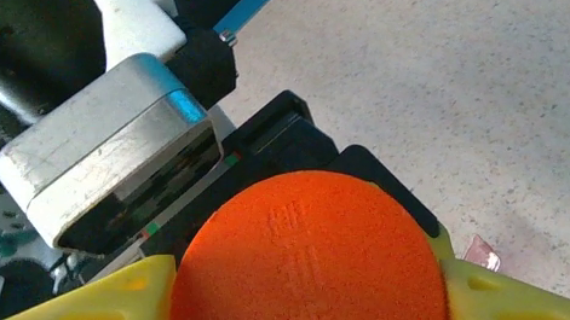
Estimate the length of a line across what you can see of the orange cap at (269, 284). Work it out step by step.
Physical size ≈ 4.4 cm
Endpoints: (174, 284), (443, 284)
Size in the image = 443 − 174 = 269 px
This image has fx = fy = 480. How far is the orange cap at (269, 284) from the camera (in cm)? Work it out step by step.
Distance = focal length × physical size / size in the image = 480 × 4.4 / 269 = 7.9 cm
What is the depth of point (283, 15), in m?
0.676
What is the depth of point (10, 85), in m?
0.164
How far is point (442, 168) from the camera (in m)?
0.430
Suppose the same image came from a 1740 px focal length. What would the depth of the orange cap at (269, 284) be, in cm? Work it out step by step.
Distance = focal length × physical size / size in the image = 1740 × 4.4 / 269 = 28.5 cm
